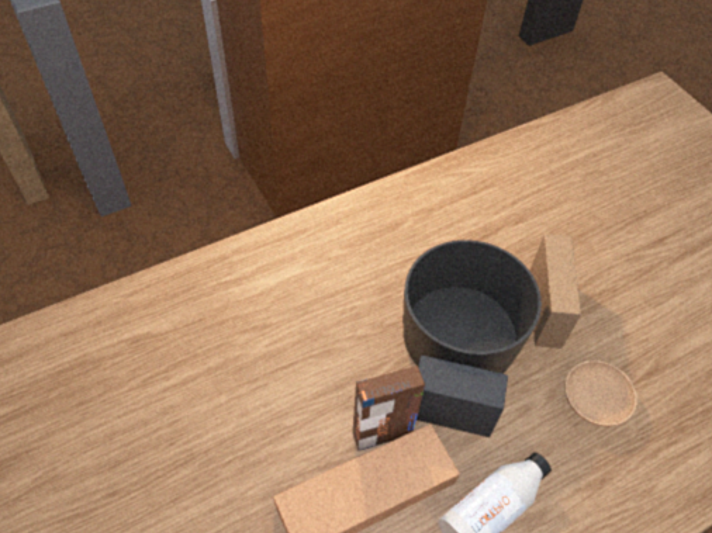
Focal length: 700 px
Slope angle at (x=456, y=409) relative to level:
90 degrees
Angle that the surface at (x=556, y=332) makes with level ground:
90 degrees
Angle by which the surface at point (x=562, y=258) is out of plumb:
90 degrees
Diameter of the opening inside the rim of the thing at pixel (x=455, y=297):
16.5 centimeters
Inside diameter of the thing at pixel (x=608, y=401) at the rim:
8.6 centimeters
